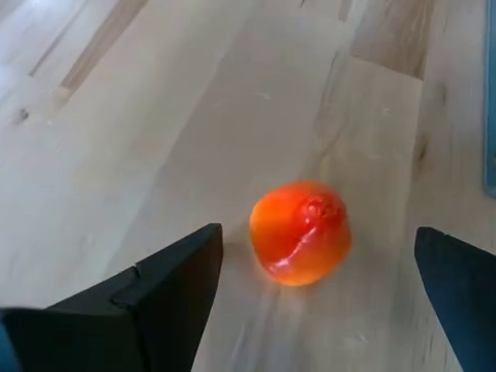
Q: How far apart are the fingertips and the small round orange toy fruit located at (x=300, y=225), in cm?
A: 1.7 centimetres.
